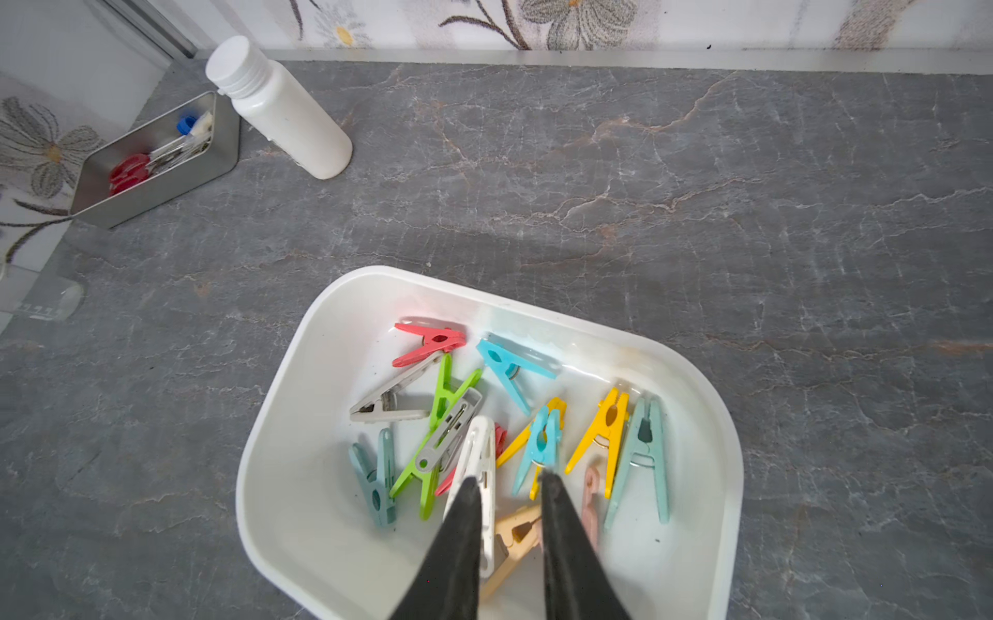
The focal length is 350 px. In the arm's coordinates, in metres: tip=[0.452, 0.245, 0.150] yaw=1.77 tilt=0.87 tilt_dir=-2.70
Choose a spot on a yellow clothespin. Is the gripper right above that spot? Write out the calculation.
Yellow clothespin: pixel (608, 422)
Spot straight below the gripper: (562, 472)
Offset right in the image ≈ 0.029 m
Offset up in the image ≈ 0.026 m
Image right, in the arm's axes = (cos(yaw), sin(yaw)) = (cos(1.77), sin(1.77)) = (-0.198, 0.980)
Image up, in the arm's axes = (-sin(yaw), cos(yaw)) = (-0.980, -0.198)
Move = offset right × image right + offset up × image up = 0.029 × (-0.198, 0.980) + 0.026 × (-0.980, -0.198) = (-0.031, 0.023) m
Goal = tip + move = (0.452, 0.245) + (-0.031, 0.023) = (0.421, 0.268) m
Distance to move = √((-0.031)² + 0.023²) = 0.039 m
Lined up (within 0.02 m)? 0.039 ≥ 0.02, so no
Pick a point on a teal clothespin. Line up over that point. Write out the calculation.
Teal clothespin: pixel (643, 442)
Spot straight below the gripper: (562, 472)
Offset right in the image ≈ 0.046 m
Offset up in the image ≈ 0.015 m
Image right, in the arm's axes = (cos(yaw), sin(yaw)) = (cos(1.77), sin(1.77)) = (-0.198, 0.980)
Image up, in the arm's axes = (-sin(yaw), cos(yaw)) = (-0.980, -0.198)
Move = offset right × image right + offset up × image up = 0.046 × (-0.198, 0.980) + 0.015 × (-0.980, -0.198) = (-0.024, 0.042) m
Goal = tip + move = (0.452, 0.245) + (-0.024, 0.042) = (0.428, 0.287) m
Distance to move = √((-0.024)² + 0.042²) = 0.048 m
Lined up to begin with (within 0.02 m)? 0.048 ≥ 0.02, so no
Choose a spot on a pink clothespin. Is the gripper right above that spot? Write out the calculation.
Pink clothespin: pixel (446, 339)
Spot straight below the gripper: (562, 472)
Offset right in the image ≈ -0.079 m
Offset up in the image ≈ 0.080 m
Image right, in the arm's axes = (cos(yaw), sin(yaw)) = (cos(1.77), sin(1.77)) = (-0.198, 0.980)
Image up, in the arm's axes = (-sin(yaw), cos(yaw)) = (-0.980, -0.198)
Move = offset right × image right + offset up × image up = -0.079 × (-0.198, 0.980) + 0.080 × (-0.980, -0.198) = (-0.063, -0.093) m
Goal = tip + move = (0.452, 0.245) + (-0.063, -0.093) = (0.389, 0.152) m
Distance to move = √((-0.063)² + (-0.093)²) = 0.112 m
Lined up (within 0.02 m)? 0.112 ≥ 0.02, so no
